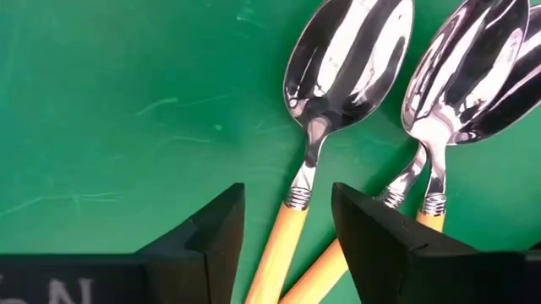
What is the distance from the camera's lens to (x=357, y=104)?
0.11 metres

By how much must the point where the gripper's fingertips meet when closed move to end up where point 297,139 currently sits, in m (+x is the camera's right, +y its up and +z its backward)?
(0.003, 0.024, -0.022)

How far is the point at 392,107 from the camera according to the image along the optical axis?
0.413 ft

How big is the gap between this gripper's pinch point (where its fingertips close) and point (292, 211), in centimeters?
3.0

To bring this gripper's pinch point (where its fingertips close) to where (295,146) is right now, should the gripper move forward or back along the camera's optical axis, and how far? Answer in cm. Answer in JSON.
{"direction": "forward", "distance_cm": 2.3}

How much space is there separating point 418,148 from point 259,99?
0.259ft

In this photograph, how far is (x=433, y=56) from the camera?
0.10 meters

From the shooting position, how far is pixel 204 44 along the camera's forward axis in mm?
111

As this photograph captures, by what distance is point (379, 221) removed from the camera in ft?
0.24

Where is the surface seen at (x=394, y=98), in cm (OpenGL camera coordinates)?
(5.7, 2.4, -12.4)

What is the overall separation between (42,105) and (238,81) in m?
0.09

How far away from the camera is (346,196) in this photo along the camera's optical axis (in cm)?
9.1

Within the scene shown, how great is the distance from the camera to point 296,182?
0.438 feet

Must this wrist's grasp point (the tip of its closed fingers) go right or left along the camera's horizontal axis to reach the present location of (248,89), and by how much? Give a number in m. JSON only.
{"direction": "left", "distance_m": 0.019}

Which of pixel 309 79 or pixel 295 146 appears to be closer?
pixel 309 79

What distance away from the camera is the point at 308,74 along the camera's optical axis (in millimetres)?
105

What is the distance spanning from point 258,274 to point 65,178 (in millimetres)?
113

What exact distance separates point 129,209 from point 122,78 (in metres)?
0.07

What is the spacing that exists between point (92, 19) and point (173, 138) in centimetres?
5.6

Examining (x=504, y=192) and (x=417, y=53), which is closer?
(x=417, y=53)

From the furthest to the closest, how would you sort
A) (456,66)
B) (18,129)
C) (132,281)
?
(18,129) > (456,66) > (132,281)

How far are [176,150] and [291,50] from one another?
0.07m

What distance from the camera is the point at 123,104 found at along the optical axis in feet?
0.39

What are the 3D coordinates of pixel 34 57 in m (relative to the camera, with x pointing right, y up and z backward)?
(-0.095, 0.038, -0.110)

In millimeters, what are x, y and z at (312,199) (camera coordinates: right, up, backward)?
(23, -26, -146)

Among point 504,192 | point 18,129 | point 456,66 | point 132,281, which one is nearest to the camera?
point 132,281

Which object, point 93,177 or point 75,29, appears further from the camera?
point 93,177
